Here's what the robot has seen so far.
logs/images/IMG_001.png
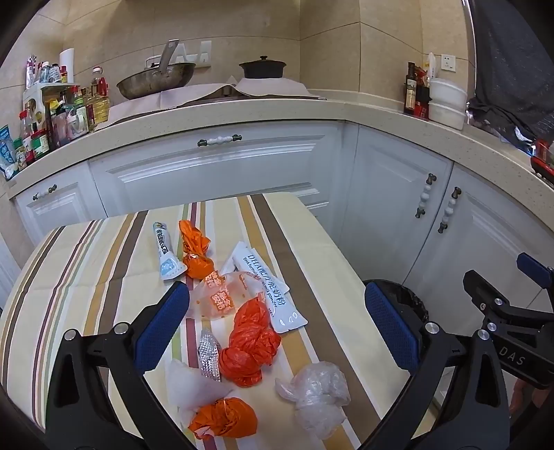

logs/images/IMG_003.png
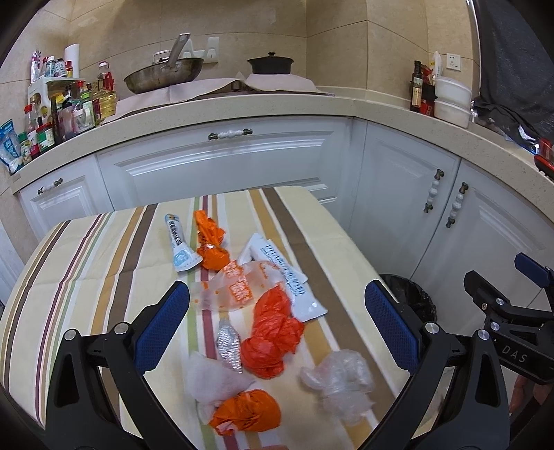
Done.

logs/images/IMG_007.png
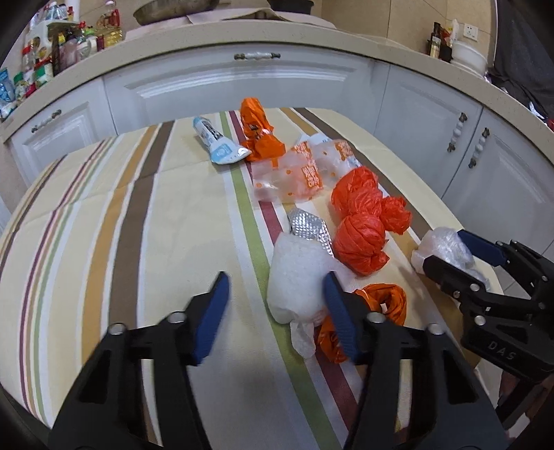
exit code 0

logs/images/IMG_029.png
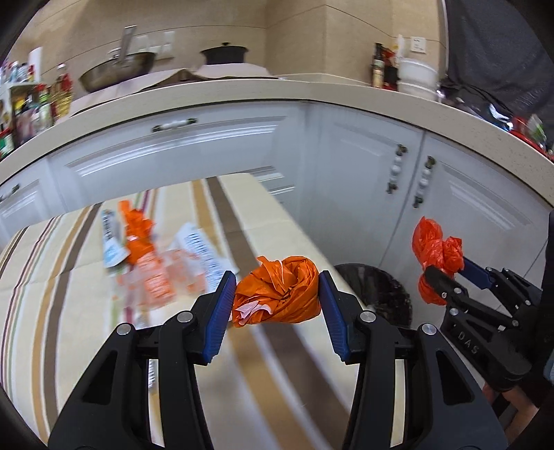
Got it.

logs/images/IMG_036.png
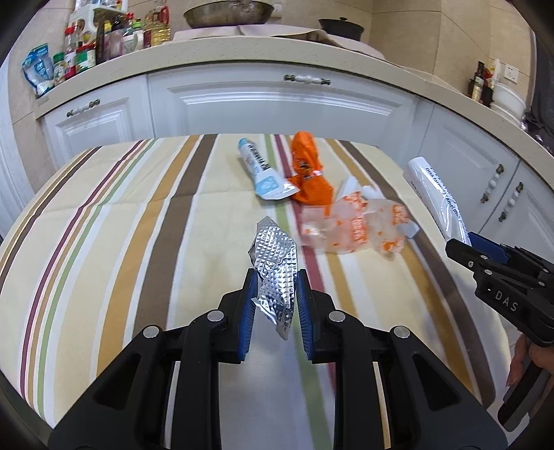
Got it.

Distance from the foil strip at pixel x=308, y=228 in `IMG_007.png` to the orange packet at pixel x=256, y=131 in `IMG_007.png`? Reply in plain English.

Looks like 13.5 cm.

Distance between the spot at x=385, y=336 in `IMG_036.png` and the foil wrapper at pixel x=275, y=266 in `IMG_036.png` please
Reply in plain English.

My estimate is 7.2 cm.

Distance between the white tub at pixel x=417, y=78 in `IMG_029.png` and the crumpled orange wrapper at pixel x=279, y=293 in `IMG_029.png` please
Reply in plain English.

~89.9 cm

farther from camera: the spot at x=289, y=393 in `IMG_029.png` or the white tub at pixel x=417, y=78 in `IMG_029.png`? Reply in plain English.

The white tub at pixel x=417, y=78 in `IMG_029.png` lies farther out.

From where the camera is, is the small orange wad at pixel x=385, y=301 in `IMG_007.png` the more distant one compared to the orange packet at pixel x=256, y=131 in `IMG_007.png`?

nope

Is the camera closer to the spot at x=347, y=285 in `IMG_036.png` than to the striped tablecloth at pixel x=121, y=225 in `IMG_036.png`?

yep

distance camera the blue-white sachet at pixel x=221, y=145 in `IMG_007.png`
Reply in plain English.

Close to 24.2 cm.

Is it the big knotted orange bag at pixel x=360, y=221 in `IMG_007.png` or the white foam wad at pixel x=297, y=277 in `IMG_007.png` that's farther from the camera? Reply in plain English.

It would be the big knotted orange bag.

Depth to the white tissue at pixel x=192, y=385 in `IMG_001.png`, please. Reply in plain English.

The camera is 13.7 cm from the white tissue at pixel x=192, y=385 in `IMG_001.png`.

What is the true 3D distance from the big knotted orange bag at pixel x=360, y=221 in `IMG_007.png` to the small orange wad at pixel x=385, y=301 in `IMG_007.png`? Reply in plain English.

About 5.6 cm.

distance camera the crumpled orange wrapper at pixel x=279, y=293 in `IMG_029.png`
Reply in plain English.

It's roughly 11.4 cm from the lens.

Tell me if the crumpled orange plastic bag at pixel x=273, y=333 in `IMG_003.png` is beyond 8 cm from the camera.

yep

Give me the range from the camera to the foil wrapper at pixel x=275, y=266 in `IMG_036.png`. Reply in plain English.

Looks like 12.1 cm.

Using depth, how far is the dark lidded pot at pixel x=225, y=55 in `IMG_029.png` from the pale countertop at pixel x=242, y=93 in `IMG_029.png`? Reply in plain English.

Best guess: 31.5 cm.

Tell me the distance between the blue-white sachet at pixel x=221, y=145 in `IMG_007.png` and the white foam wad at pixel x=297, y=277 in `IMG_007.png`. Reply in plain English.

Approximately 19.4 cm.

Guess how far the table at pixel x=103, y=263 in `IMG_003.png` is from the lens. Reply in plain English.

The table at pixel x=103, y=263 in `IMG_003.png` sits about 28.4 cm away.

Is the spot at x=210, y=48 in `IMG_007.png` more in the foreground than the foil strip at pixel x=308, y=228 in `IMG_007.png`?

nope

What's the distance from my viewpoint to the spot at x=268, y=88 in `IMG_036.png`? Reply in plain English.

The depth is 44.2 cm.

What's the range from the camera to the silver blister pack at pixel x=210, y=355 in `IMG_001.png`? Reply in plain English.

18.2 cm from the camera.

